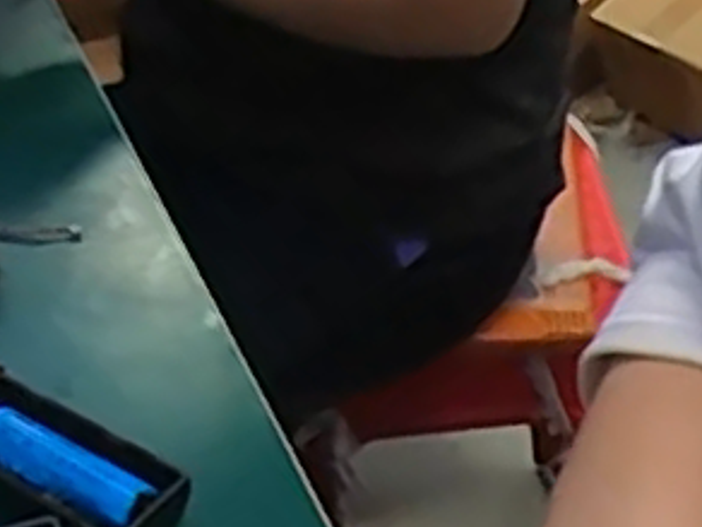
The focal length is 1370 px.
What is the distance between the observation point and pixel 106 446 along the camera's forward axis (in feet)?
1.470

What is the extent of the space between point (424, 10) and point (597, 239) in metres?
0.450

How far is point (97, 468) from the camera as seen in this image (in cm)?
44.1

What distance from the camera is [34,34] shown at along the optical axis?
730 millimetres

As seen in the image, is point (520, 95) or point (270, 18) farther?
point (520, 95)

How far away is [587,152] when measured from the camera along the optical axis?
3.708 feet

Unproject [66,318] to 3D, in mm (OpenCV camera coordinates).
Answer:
(-115, 22, 551)

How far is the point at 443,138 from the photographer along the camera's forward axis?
0.797 meters

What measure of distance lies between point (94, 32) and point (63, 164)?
1.070m

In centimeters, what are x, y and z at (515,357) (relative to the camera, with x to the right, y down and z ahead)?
(11.1, 6.3, 92.4)

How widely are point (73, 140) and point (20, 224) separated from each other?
0.237ft

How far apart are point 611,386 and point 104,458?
165 mm

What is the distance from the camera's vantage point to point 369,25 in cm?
67.2

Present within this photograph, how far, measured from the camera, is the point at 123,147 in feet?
2.167

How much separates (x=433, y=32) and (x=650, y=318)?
29.2 cm

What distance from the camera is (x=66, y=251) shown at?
1.926 ft

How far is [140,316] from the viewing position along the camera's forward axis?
0.550 metres

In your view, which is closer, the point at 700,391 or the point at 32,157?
the point at 700,391

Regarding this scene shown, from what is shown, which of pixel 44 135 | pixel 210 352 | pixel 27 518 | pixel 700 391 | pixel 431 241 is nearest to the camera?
pixel 700 391

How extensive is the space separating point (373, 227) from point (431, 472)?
0.678 meters

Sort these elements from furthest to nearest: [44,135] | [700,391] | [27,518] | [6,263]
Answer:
1. [44,135]
2. [6,263]
3. [27,518]
4. [700,391]

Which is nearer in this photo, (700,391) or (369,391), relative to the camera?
(700,391)

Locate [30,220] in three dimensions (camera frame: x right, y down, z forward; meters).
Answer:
(-0.140, -0.019, 0.597)
